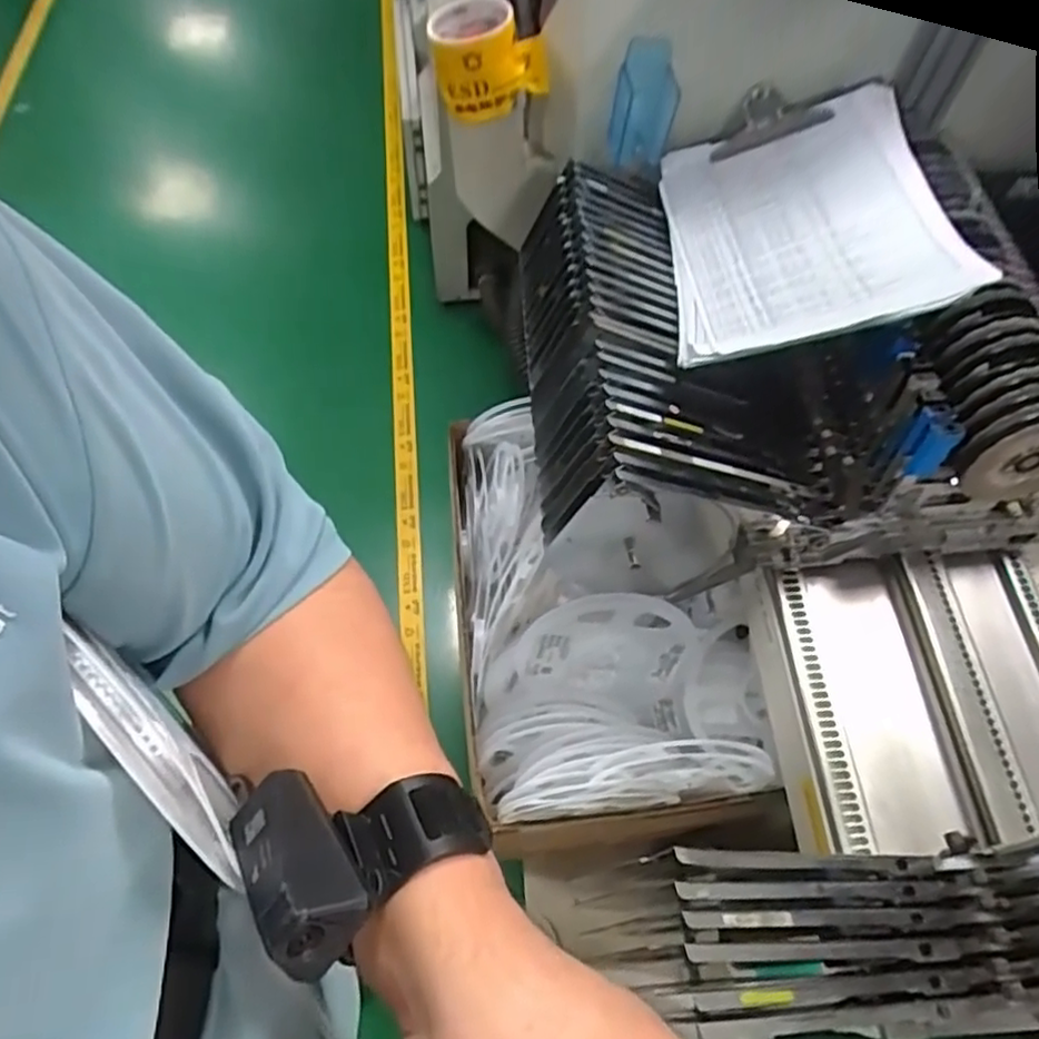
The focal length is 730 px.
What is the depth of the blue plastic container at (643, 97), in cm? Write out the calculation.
Edge pixels: (657, 37), (631, 171)
Real size ~ 13.2 cm
Size in the image = sqrt((657 - 631)**2 + (171 - 37)**2) = 136 px
Distance = focal length * real size / size in the image = 730 * 13.2 / 136 = 70.9 cm
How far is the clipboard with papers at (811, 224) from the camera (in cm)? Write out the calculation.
Edge pixels: (677, 364), (982, 257)
Real size ~ 29.2 cm
Size in the image = sqrt((982 - 677)**2 + (364 - 257)**2) = 323 px
Distance = focal length * real size / size in the image = 730 * 29.2 / 323 = 66.0 cm
